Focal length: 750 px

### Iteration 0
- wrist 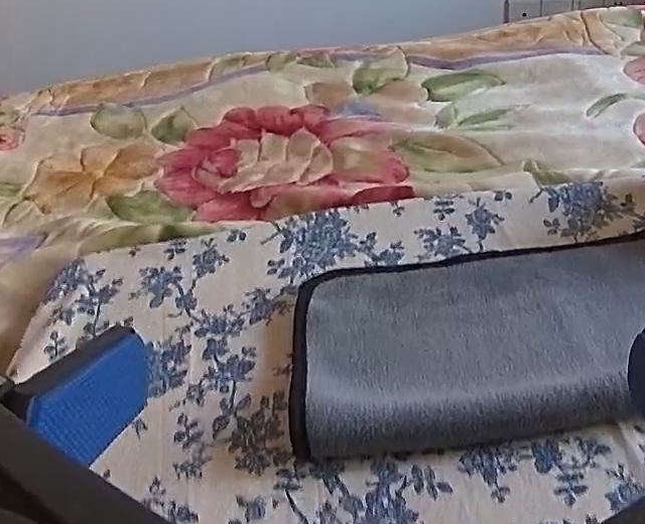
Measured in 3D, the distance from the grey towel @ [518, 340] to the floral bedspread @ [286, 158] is 15.3in.

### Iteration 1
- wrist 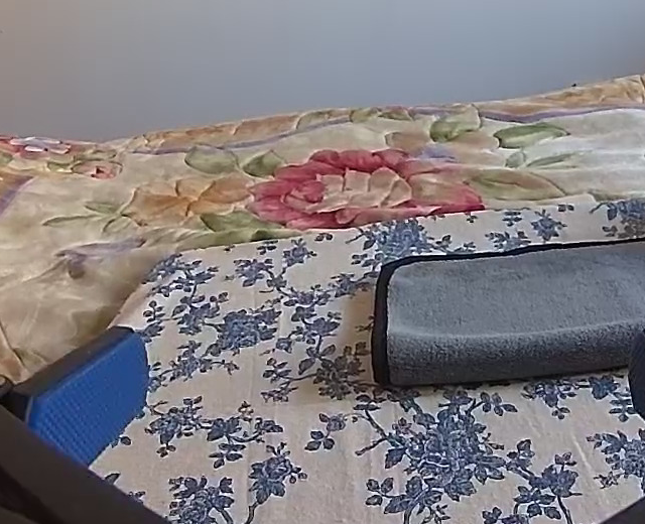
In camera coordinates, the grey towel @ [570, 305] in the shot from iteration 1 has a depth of 19.3in.
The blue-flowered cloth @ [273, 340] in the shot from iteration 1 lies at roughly 20.3in from the camera.
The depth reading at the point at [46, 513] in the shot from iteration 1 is 2.8in.
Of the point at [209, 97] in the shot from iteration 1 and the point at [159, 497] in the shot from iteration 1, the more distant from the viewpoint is the point at [209, 97] in the shot from iteration 1.
